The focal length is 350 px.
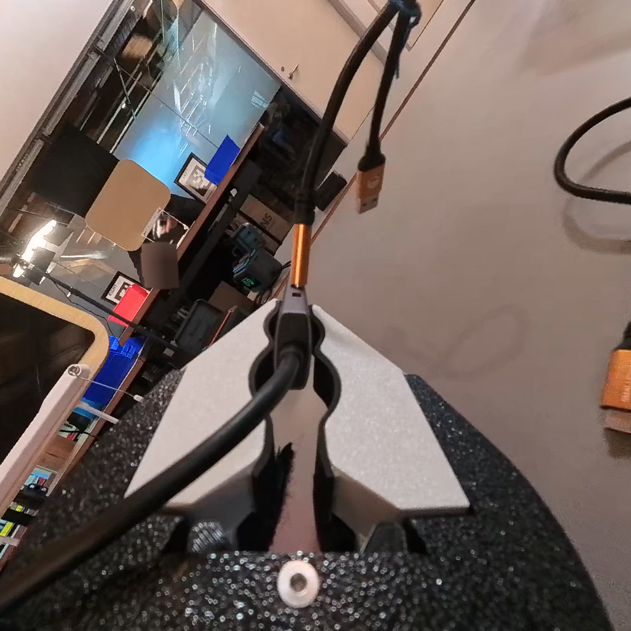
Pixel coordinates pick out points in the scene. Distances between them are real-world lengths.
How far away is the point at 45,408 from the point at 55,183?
1.359m

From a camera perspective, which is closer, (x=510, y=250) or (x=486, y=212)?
(x=510, y=250)

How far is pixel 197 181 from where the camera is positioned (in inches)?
100.18

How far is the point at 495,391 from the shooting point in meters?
0.158

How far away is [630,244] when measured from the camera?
152 millimetres

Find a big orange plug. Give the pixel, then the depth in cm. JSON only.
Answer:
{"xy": [629, 384], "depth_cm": 11.6}

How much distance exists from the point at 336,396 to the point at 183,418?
1.47 inches

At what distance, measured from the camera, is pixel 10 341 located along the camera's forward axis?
37.4cm

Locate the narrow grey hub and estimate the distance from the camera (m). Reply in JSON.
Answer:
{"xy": [293, 332], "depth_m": 0.100}

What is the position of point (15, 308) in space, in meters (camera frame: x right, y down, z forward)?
(-0.354, -0.007, 0.392)

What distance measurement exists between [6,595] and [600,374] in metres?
0.171

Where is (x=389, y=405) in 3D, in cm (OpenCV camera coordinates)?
(1.8, 2.2, 8.5)

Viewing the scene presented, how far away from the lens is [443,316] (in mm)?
213

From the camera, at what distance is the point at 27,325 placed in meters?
0.389

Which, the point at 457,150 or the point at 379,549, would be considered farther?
the point at 457,150

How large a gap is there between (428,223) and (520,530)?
25.9 centimetres

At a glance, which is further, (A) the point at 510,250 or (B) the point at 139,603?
(A) the point at 510,250

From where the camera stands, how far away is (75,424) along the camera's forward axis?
90.11 inches

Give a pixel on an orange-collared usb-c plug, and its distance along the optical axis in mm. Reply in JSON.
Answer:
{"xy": [299, 256], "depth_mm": 124}

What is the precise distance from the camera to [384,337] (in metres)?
0.246
